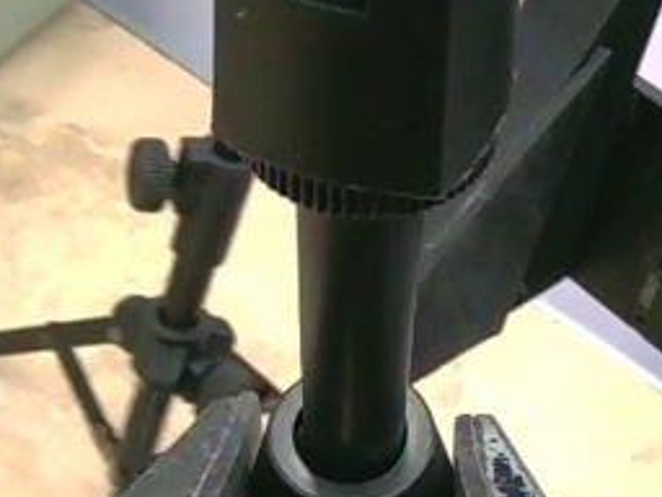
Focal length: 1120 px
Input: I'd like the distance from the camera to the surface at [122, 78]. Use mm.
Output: 665 mm
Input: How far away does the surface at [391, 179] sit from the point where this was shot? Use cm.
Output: 8.4 cm
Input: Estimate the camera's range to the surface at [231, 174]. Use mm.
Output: 332 mm
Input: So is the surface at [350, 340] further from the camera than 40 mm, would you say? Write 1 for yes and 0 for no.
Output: 1
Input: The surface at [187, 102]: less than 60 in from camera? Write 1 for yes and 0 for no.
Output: 1
